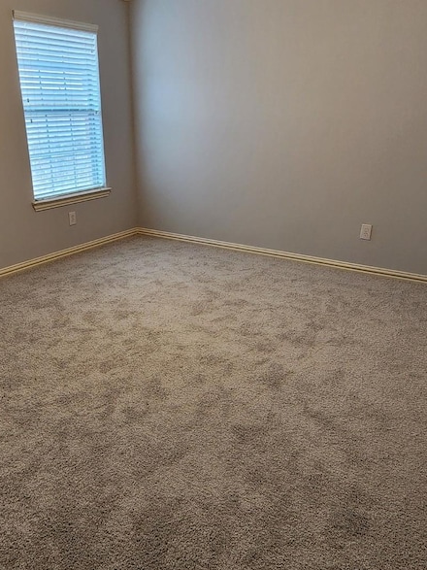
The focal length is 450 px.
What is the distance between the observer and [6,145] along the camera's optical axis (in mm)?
3590

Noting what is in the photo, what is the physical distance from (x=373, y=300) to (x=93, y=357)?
6.75 ft

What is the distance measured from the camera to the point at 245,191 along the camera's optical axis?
437cm

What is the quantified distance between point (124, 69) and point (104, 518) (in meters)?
4.30

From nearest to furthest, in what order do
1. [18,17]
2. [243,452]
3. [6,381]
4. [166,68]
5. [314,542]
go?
[314,542]
[243,452]
[6,381]
[18,17]
[166,68]

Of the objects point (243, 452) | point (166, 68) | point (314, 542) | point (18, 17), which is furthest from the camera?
point (166, 68)

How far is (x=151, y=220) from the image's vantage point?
16.5 feet

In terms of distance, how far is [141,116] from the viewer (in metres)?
4.72

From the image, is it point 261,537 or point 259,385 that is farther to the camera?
point 259,385

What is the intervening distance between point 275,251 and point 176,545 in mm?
3218

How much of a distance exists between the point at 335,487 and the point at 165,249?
10.5 ft

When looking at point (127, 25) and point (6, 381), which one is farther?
point (127, 25)

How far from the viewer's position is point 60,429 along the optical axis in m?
1.96

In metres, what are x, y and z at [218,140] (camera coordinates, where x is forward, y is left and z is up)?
(4.35, -0.04, 1.39)

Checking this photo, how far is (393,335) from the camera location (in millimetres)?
2890

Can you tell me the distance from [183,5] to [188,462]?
13.2 feet

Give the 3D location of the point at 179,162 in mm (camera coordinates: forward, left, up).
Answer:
(4636, 361, 1264)

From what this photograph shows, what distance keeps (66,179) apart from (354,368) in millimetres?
3115

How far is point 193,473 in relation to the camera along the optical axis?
5.77ft

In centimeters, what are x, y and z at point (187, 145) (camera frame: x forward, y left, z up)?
(453, 26, 141)

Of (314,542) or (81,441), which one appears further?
(81,441)

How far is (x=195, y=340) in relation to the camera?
2.78 meters

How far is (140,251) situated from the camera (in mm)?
4507
